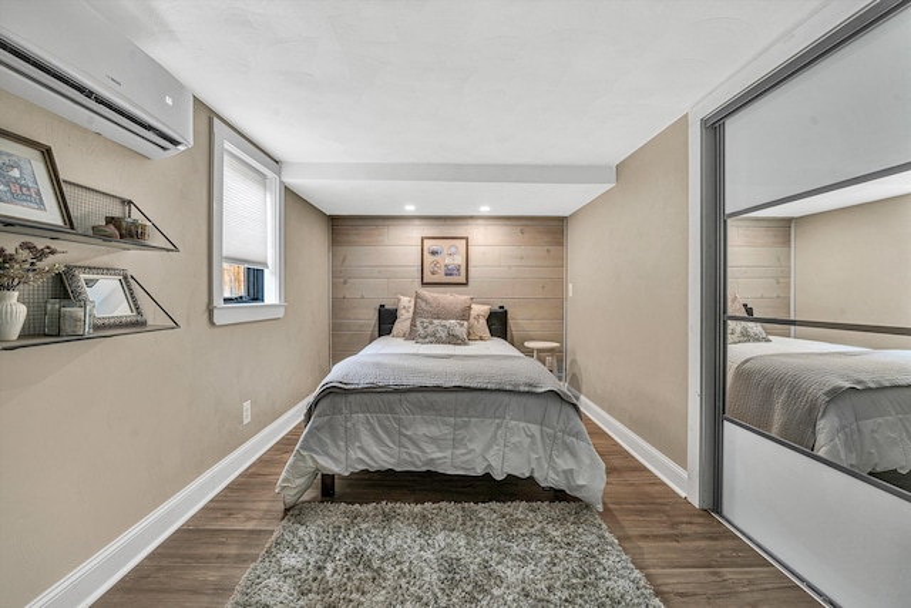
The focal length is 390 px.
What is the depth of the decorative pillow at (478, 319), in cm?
414.5
